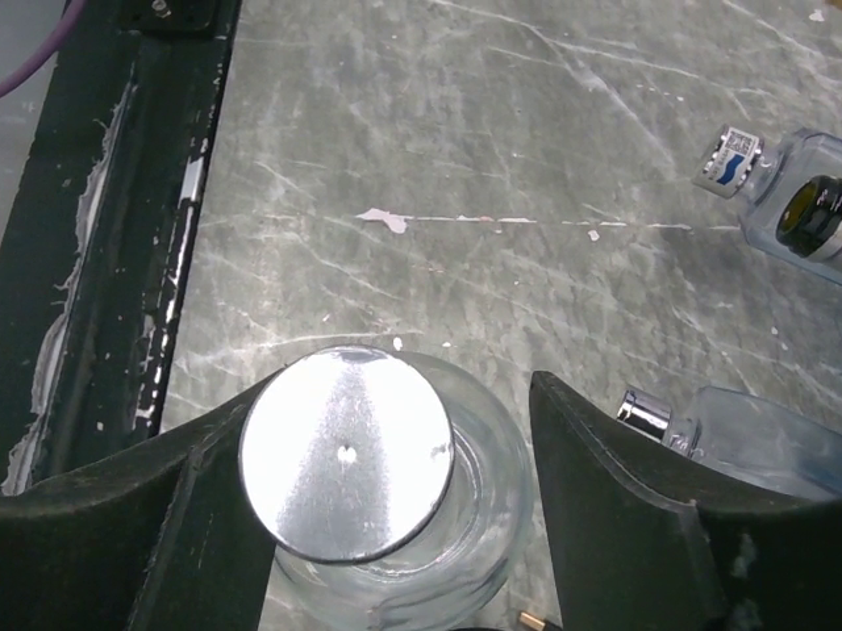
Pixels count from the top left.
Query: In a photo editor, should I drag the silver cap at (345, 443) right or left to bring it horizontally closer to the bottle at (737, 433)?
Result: right
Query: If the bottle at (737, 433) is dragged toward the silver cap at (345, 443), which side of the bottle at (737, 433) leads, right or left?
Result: left
